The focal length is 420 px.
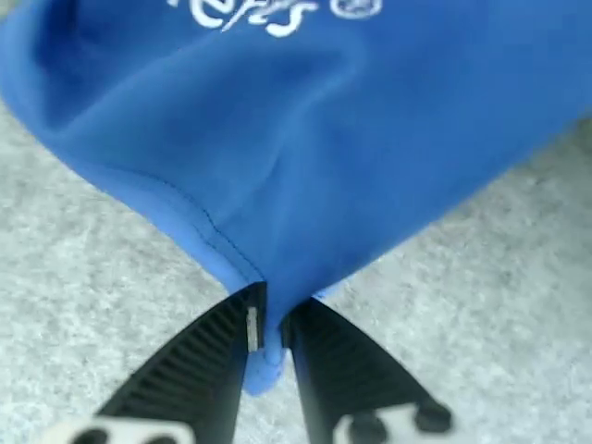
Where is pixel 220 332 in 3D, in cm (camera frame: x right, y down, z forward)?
(-1.7, 2.9, 10.7)

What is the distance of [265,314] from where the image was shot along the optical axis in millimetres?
125

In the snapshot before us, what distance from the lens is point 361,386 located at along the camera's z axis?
0.09 metres

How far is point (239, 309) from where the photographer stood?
0.385 ft

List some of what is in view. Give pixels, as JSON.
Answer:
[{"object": "blue shirt", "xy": [352, 139]}]

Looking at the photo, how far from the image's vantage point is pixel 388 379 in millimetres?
90

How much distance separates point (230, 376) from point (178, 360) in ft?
0.04

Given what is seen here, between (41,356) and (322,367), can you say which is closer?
(322,367)

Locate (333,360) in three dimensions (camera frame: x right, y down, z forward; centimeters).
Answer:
(1.1, 3.3, 9.8)

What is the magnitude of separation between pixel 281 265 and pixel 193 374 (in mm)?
44

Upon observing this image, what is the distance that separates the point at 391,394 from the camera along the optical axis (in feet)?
0.28

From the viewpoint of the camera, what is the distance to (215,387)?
9.0 centimetres

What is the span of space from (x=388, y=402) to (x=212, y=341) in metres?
0.04

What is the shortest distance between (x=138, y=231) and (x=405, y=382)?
0.368ft

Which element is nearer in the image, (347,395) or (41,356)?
(347,395)

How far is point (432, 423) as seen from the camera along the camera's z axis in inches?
2.90

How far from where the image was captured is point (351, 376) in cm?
9.2
